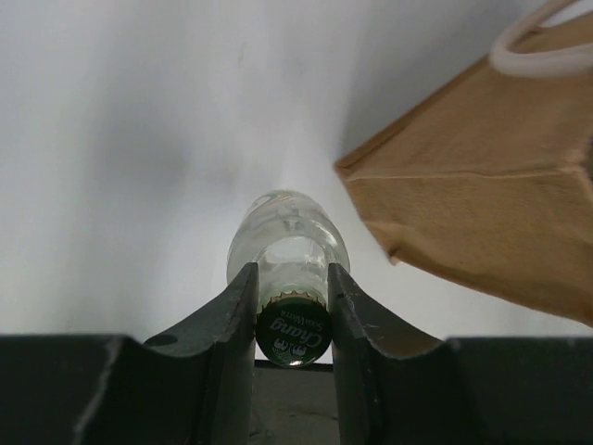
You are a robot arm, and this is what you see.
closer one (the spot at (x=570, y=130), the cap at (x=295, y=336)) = cap at (x=295, y=336)
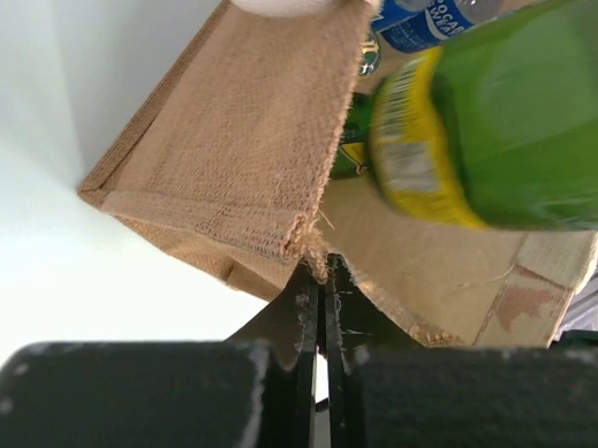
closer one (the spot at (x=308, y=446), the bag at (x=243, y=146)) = spot at (x=308, y=446)
